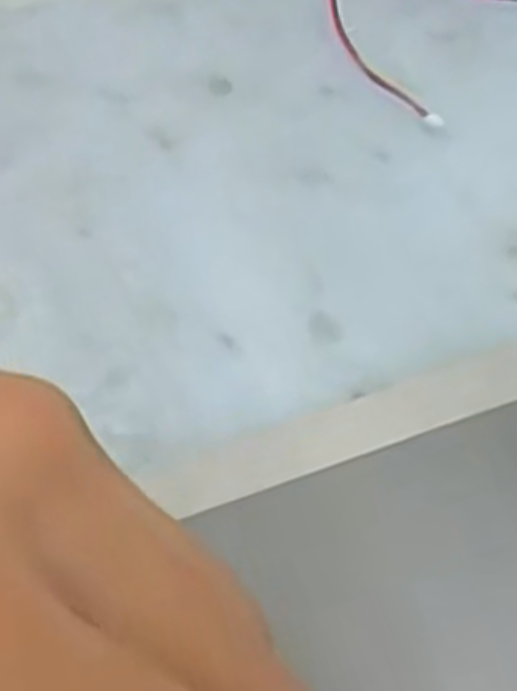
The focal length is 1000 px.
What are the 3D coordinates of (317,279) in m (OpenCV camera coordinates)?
(0.014, -0.015, 0.232)

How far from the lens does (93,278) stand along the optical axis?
229mm

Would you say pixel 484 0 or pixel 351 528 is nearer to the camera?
pixel 351 528

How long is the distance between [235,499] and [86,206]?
0.263ft

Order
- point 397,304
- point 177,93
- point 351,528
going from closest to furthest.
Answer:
point 351,528 → point 397,304 → point 177,93

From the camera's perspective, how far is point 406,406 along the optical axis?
21.8 cm

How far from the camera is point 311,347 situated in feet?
0.74

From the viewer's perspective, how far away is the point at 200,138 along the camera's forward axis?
0.25m

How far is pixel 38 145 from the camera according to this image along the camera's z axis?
0.24 metres

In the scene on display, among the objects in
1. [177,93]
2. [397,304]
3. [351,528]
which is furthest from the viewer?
[177,93]

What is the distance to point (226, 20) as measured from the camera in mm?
264

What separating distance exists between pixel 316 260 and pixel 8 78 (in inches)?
3.79

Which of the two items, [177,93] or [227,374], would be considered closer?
[227,374]

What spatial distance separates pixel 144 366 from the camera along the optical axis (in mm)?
222

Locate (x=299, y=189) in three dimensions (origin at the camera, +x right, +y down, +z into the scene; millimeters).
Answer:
(10, -38, 241)

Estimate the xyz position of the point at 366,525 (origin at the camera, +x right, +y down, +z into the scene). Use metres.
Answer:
(0.022, 0.036, 0.209)

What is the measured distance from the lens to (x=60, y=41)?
260mm

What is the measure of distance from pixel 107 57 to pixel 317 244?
0.254 ft

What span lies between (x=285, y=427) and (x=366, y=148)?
0.252ft

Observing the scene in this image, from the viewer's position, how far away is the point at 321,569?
0.20m

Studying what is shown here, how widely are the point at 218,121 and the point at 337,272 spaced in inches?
2.05

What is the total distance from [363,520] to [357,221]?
0.235 ft

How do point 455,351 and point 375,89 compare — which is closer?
point 455,351
